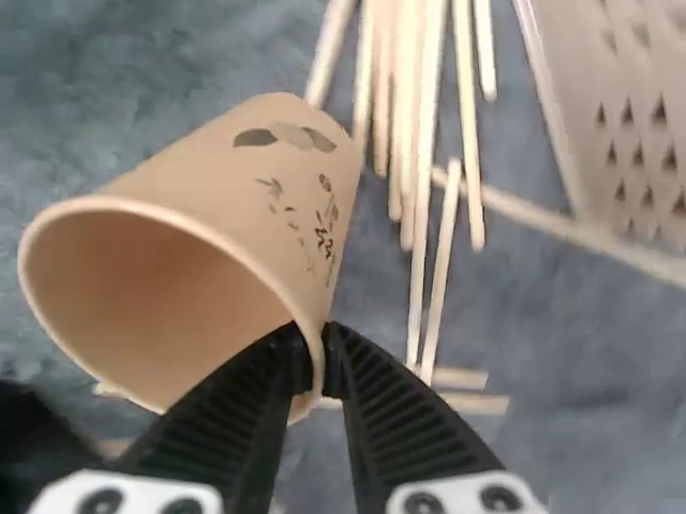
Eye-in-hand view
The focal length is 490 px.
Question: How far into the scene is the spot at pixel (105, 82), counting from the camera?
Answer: The depth is 20cm.

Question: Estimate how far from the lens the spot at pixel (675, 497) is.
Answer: Roughly 27cm.

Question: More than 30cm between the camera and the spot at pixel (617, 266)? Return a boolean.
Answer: False

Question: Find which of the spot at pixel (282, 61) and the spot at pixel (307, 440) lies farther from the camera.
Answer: The spot at pixel (307, 440) lies farther out.

